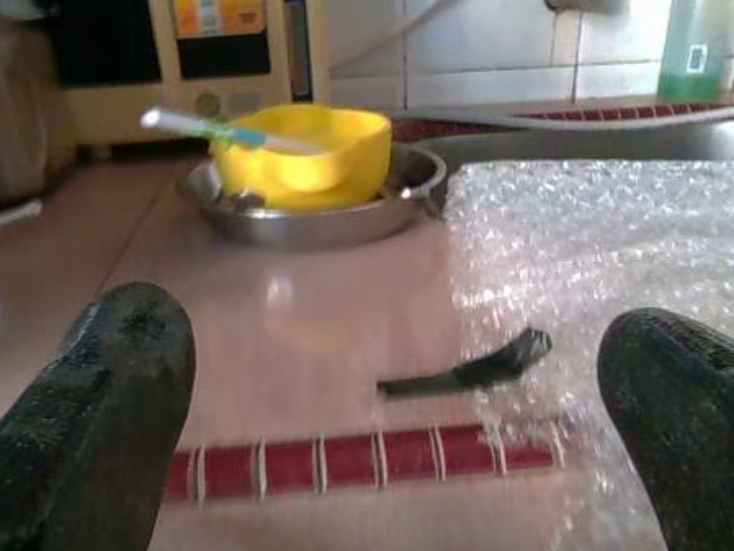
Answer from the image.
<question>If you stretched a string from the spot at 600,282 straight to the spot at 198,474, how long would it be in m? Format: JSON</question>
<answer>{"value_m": 0.175}</answer>
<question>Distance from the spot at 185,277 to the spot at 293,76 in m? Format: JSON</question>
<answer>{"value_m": 0.268}</answer>
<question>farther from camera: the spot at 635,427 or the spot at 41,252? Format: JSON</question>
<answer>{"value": "spot at 41,252"}</answer>
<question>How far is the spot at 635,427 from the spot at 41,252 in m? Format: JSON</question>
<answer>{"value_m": 0.375}</answer>
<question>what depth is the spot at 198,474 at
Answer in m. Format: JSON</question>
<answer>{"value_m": 0.217}</answer>
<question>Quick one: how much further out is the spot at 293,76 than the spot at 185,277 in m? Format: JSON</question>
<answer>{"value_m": 0.206}</answer>
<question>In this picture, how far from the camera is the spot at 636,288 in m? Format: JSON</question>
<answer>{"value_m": 0.267}</answer>
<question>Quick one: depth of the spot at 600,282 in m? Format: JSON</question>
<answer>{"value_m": 0.272}</answer>
